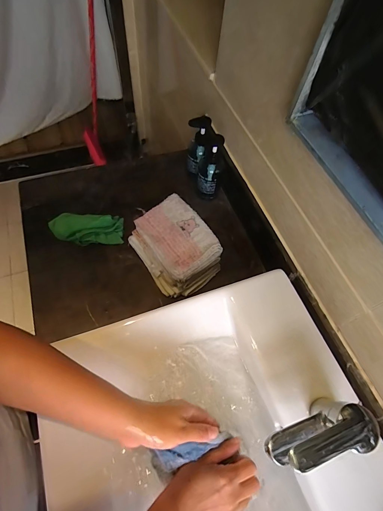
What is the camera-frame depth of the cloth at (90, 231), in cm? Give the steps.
Edge pixels: (48, 227), (123, 230)
True span across the line of sight ≈ 17.1 cm
Span in pixels = √((123 − 48)² + (230 − 227)²) = 75 px
Focal length ≈ 280 px
Distance from the camera = focal length × true span ÷ span in pixels = 280 × 17.1 ÷ 75 = 63.8 cm
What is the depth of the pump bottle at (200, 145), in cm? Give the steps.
Edge pixels: (198, 116), (195, 175)
True span across the line of sight ≈ 14.6 cm
Span in pixels = √((198 − 195)² + (175 − 116)²) = 59 px
Distance from the camera = focal length × true span ÷ span in pixels = 280 × 14.6 ÷ 59 = 69.3 cm
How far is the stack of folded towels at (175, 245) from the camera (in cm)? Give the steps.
Edge pixels: (151, 209), (204, 285)
True span across the line of sight ≈ 20.0 cm
Span in pixels = √((204 − 151)² + (285 − 209)²) = 93 px
Distance from the camera = focal length × true span ÷ span in pixels = 280 × 20.0 ÷ 93 = 60.2 cm
